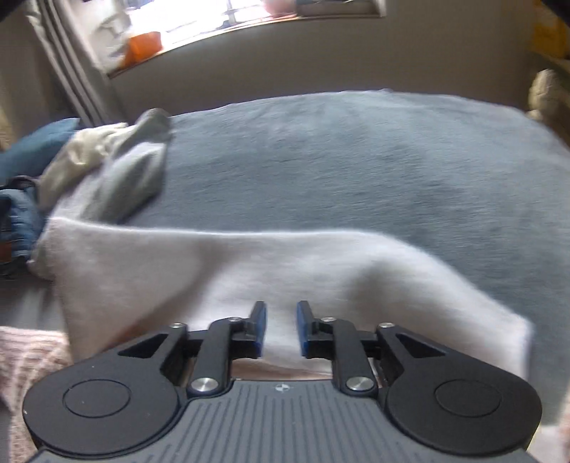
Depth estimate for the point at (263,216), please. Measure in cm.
About 26.9 cm
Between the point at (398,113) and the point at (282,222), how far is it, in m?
About 0.290 m
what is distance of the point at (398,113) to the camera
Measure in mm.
About 366 mm
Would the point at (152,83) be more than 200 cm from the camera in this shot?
Nope
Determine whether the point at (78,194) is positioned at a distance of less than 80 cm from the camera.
Yep
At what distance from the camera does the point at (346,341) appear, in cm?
About 8.0 cm
